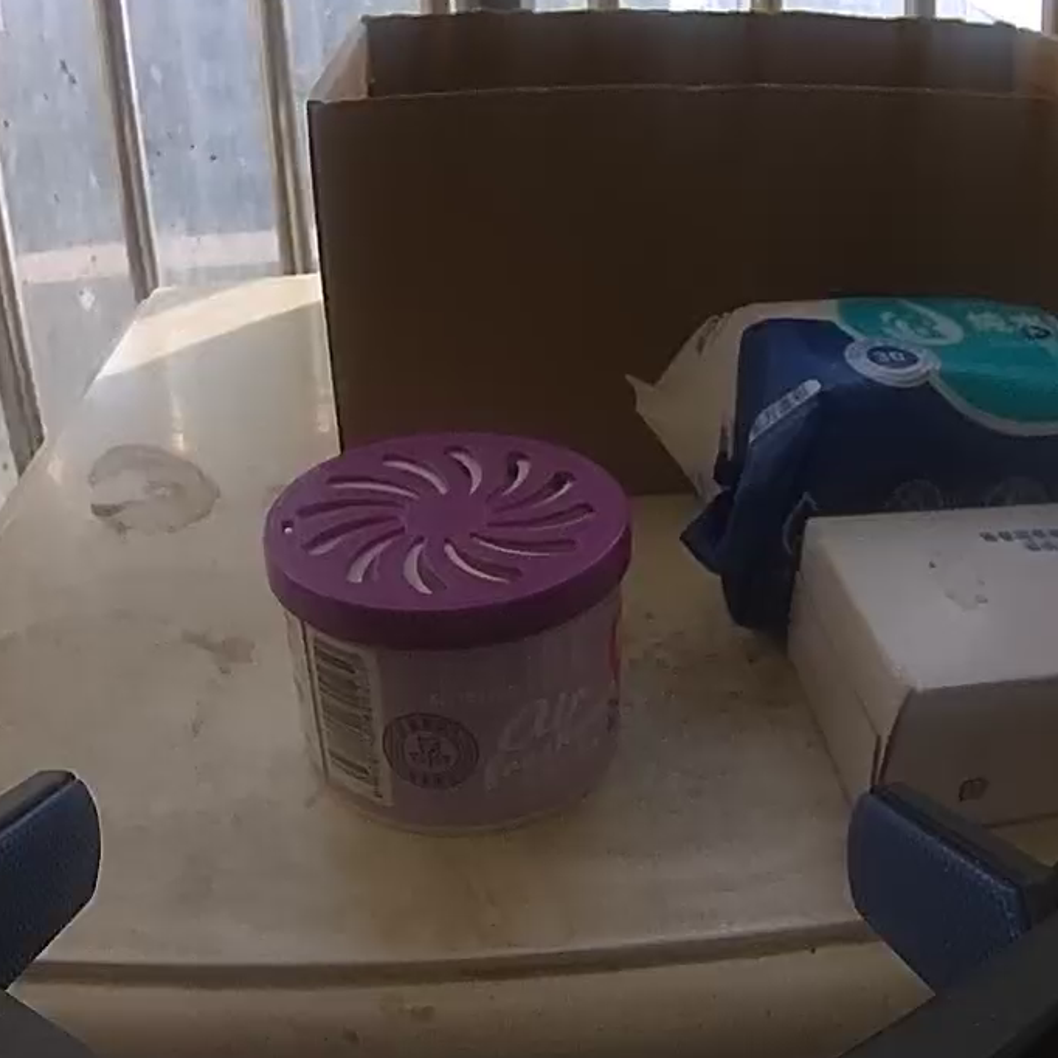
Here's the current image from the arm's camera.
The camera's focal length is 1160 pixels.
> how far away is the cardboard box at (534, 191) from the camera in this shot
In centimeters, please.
29.4 cm or so.
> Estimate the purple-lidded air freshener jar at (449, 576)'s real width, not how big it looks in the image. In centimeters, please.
About 6.2 cm across.
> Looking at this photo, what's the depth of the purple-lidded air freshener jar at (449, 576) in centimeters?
Approximately 21.1 cm.
